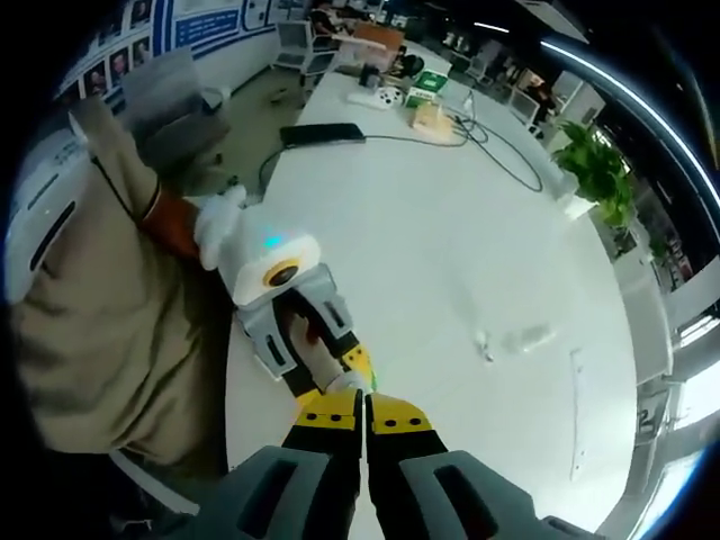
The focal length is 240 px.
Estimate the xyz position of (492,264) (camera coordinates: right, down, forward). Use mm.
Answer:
(204, -21, 362)

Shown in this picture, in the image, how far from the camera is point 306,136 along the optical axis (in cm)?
37.9

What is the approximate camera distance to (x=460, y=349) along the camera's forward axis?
28.0cm

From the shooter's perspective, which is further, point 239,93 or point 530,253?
point 239,93

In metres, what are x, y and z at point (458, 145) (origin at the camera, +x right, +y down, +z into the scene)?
(0.237, -0.353, 0.539)

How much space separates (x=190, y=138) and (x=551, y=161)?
6.336 ft

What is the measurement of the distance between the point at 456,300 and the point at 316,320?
0.198 m

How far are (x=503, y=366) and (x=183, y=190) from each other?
1.624 meters

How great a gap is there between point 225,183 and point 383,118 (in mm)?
1086

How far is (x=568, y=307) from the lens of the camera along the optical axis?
1.267ft

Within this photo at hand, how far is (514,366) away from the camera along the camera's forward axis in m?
0.289

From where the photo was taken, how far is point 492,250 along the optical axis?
0.378m

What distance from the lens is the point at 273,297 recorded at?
182 mm

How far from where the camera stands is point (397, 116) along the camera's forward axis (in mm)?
529

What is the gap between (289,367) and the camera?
17.2 centimetres

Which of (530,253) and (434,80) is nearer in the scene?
(530,253)

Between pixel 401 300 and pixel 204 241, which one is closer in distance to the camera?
pixel 204 241

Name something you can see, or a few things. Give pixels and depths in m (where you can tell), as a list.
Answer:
- bottle (320, 359): 0.233 m
- potted plant (597, 170)
